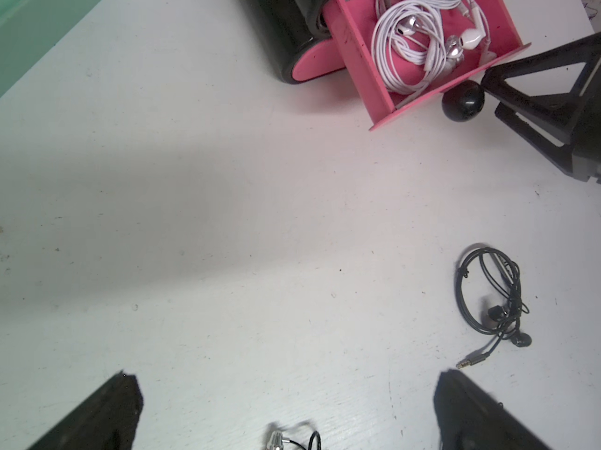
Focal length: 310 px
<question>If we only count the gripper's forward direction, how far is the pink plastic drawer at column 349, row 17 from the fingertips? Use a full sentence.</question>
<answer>Moving straight along its axis, the tool tip reaches the level of the pink plastic drawer at column 349, row 17 after 17.8 centimetres.</answer>
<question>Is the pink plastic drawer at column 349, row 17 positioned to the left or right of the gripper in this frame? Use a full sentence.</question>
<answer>To grasp the pink plastic drawer at column 349, row 17, the jaws have to slide right.</answer>
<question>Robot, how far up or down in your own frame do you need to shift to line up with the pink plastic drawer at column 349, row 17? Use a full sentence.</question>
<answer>Viewed through the wrist-mounted camera, the pink plastic drawer at column 349, row 17 is displaced vertically from the gripper's boresight by 10.0 centimetres up.</answer>
